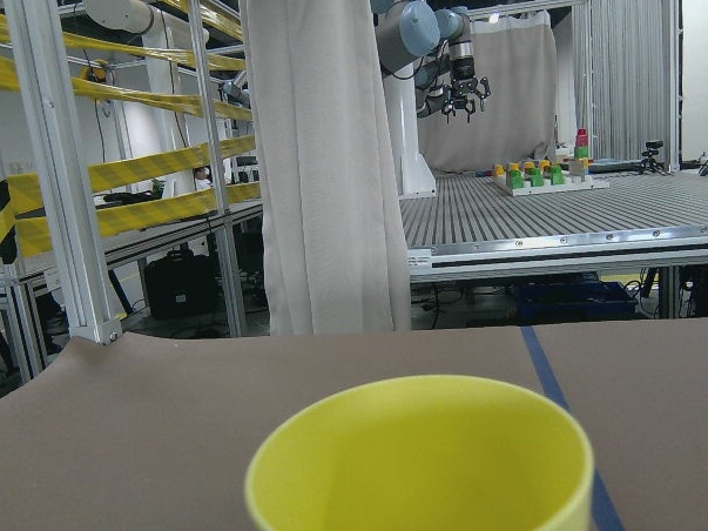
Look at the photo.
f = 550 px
(1) What is the depth value of the spot at (631, 242)? A rough figure will do.
Solution: 100 cm.
(2) How far does the camera sit from the spot at (369, 26)? A rough figure will do.
Solution: 103 cm.
(3) How far away from the viewer does the spot at (458, 261) sit? A rough figure will do.
Solution: 106 cm.
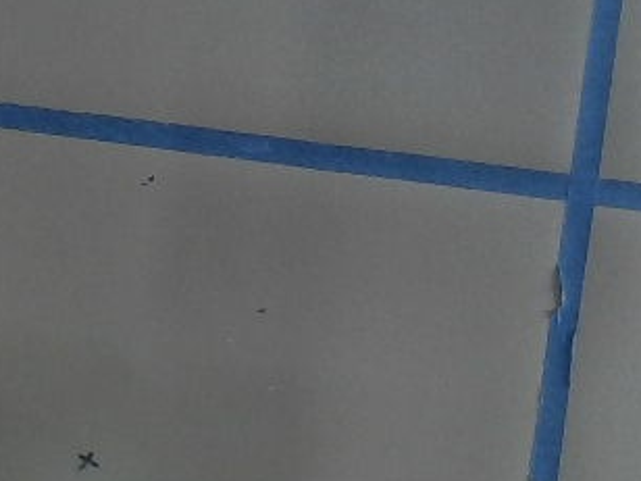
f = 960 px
(4) What is the depth value of the spot at (69, 100)? A rough figure will do.
Solution: 37 cm.
(5) How far does the camera sit from the spot at (48, 390)? A rough figure will do.
Solution: 35 cm.
(6) How far away from the viewer does the spot at (88, 261) sit? A rough figure will do.
Solution: 36 cm.
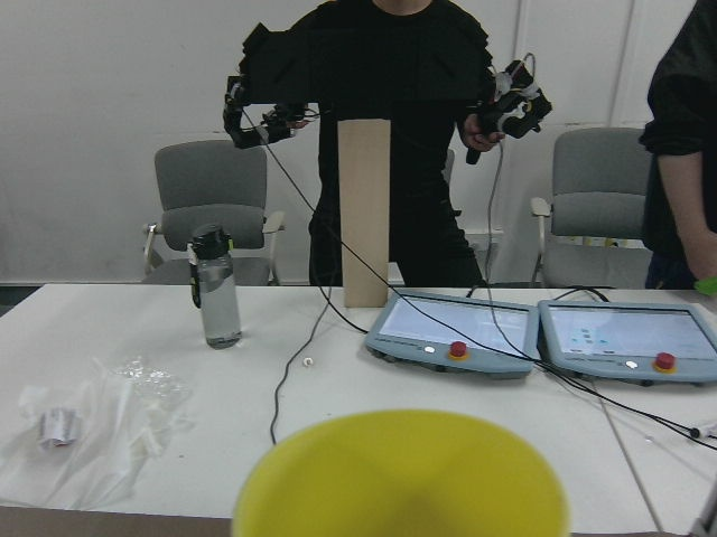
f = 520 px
(7) What is the depth value of the spot at (643, 58)? A rough figure will do.
Solution: 206 cm.
(8) How far does the camera sit from the spot at (388, 291)? A rough figure will do.
Solution: 111 cm.
(9) How far away from the viewer does the spot at (70, 314) sit? A rough figure will do.
Solution: 113 cm.
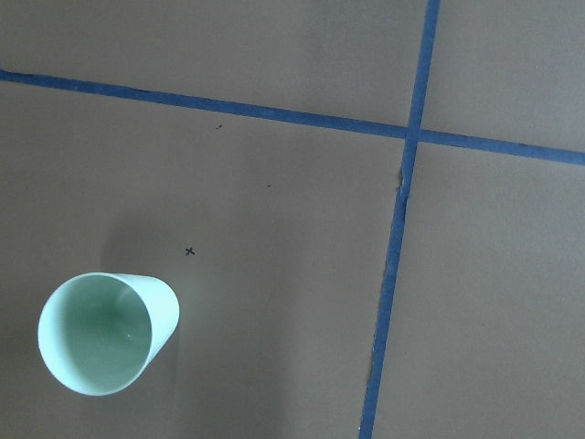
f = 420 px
(10) What is the depth value of the spot at (536, 132)? A rough figure will do.
Solution: 34 cm.
(11) How far does the camera sit from the spot at (515, 205)? A rough figure will do.
Solution: 34 cm.
(12) How far away from the viewer does the spot at (291, 29) sit? A rough figure will do.
Solution: 35 cm.
